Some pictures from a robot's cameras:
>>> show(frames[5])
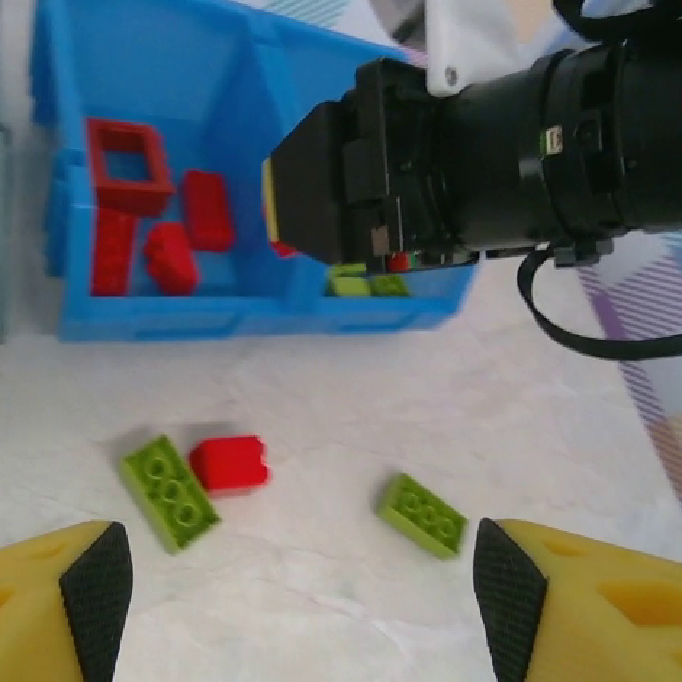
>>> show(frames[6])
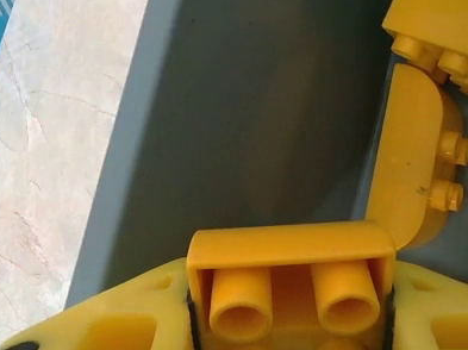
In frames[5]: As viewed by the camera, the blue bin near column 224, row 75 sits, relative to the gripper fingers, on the left.
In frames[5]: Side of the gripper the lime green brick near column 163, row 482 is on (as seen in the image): left
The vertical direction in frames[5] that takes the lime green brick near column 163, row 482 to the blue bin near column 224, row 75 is up.
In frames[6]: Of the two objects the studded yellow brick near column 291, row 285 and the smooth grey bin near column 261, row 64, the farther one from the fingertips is the smooth grey bin.
